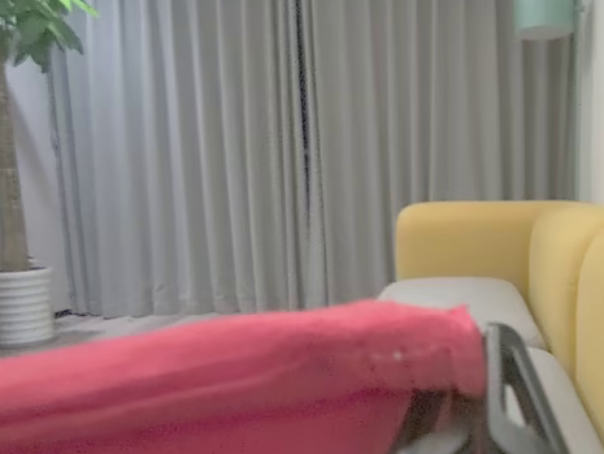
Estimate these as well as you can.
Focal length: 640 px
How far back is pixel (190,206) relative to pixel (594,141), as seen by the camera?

3.8 feet

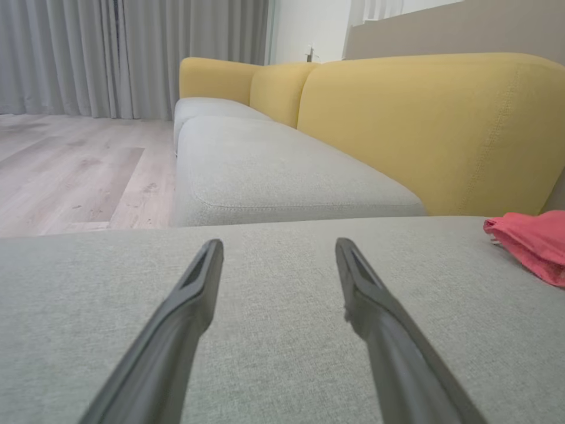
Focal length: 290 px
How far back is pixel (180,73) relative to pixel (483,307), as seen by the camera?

7.2 feet

